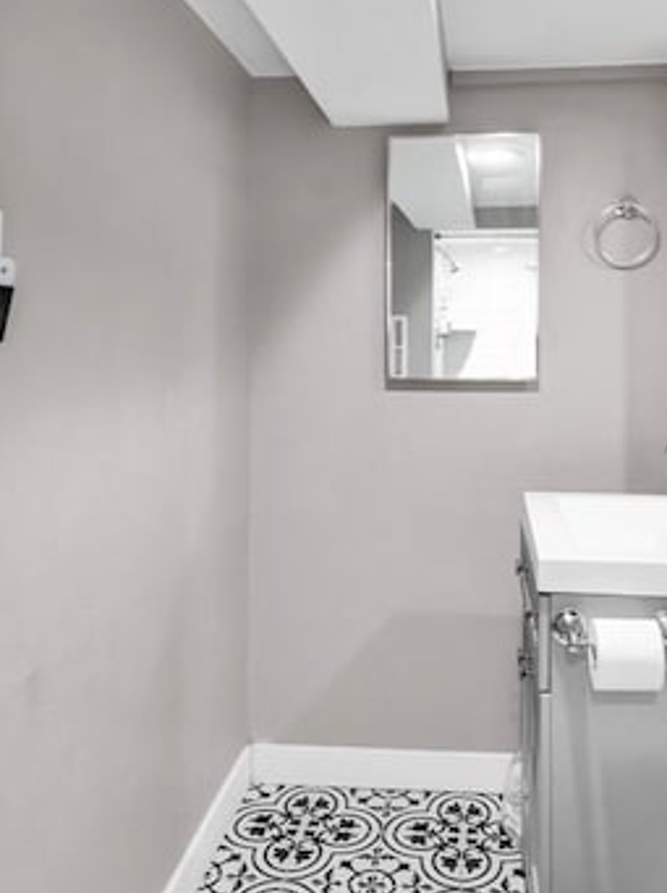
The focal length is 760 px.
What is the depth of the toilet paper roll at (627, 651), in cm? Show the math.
Endpoints: (588, 657), (666, 656)
Real span ≈ 14.1 cm
Span in the image = √((666 - 588)² + (657 - 656)²) = 78 px
Depth = focal length · real span / span in the image = 760 · 14.1 / 78 = 137.4 cm
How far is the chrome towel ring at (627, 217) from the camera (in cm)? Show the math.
Endpoints: (626, 196), (626, 272)
Real span ≈ 23.5 cm
Span in the image = 272 - 196 = 76 px
Depth = focal length · real span / span in the image = 760 · 23.5 / 76 = 235.0 cm
